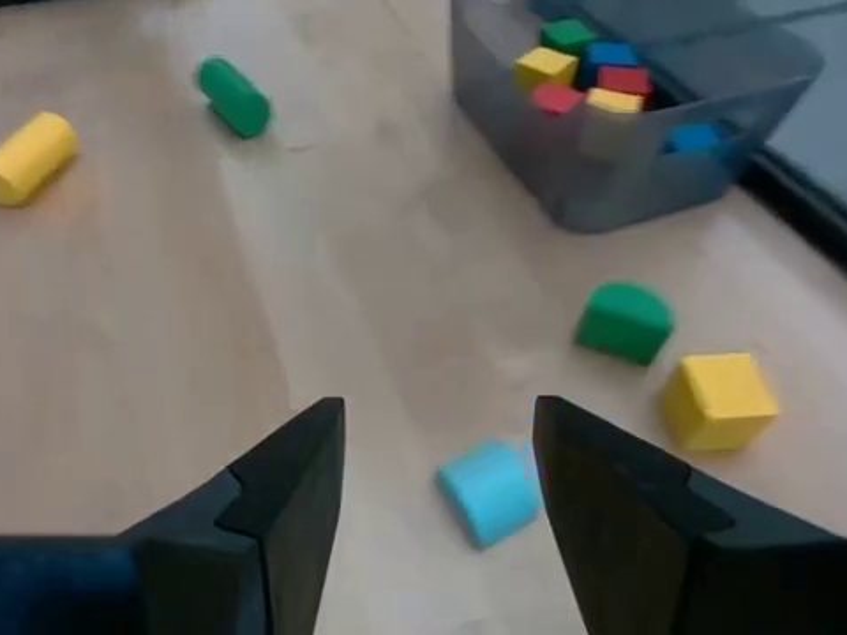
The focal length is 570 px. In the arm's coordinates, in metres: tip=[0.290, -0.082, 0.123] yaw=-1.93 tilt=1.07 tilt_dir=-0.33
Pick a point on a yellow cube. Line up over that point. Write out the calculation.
Yellow cube: at (719, 399)
Where the gripper would land: (430, 605)
Error right in the image: about 0.119 m
Error up in the image: about 0.068 m
Image right, in the arm's axes = (cos(yaw), sin(yaw)) = (cos(-1.93), sin(-1.93)) = (-0.352, -0.936)
Image up, in the arm's axes = (-sin(yaw), cos(yaw)) = (0.936, -0.352)
Move = error right * image right + error up * image up = 0.119 * (-0.352, -0.936) + 0.068 * (0.936, -0.352) = (0.022, -0.135) m
Goal = tip + move = (0.290, -0.082) + (0.022, -0.135) = (0.312, -0.217) m
Length of the move = sqrt(0.022^2 + (-0.135)^2) = 0.137 m
Already lined up (within 0.02 m)? 0.137 >= 0.02, so no
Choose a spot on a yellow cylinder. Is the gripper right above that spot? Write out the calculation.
Yellow cylinder: at (20, 166)
Where the gripper would land: (430, 605)
Error right in the image: about -0.232 m
Error up in the image: about 0.232 m
Image right, in the arm's axes = (cos(yaw), sin(yaw)) = (cos(-1.93), sin(-1.93)) = (-0.352, -0.936)
Image up, in the arm's axes = (-sin(yaw), cos(yaw)) = (0.936, -0.352)
Move = error right * image right + error up * image up = -0.232 * (-0.352, -0.936) + 0.232 * (0.936, -0.352) = (0.299, 0.135) m
Goal = tip + move = (0.290, -0.082) + (0.299, 0.135) = (0.589, 0.053) m
Length of the move = sqrt(0.299^2 + 0.135^2) = 0.328 m
Lined up (within 0.02 m)? 0.328 >= 0.02, so no
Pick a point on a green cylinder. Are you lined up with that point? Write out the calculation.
Green cylinder: at (239, 104)
Where the gripper would land: (430, 605)
Error right in the image: about -0.112 m
Error up in the image: about 0.295 m
Image right, in the arm's axes = (cos(yaw), sin(yaw)) = (cos(-1.93), sin(-1.93)) = (-0.352, -0.936)
Image up, in the arm's axes = (-sin(yaw), cos(yaw)) = (0.936, -0.352)
Move = error right * image right + error up * image up = -0.112 * (-0.352, -0.936) + 0.295 * (0.936, -0.352) = (0.316, 0.001) m
Goal = tip + move = (0.290, -0.082) + (0.316, 0.001) = (0.606, -0.081) m
Length of the move = sqrt(0.316^2 + 0.001^2) = 0.316 m
Lined up (within 0.02 m)? 0.316 >= 0.02, so no
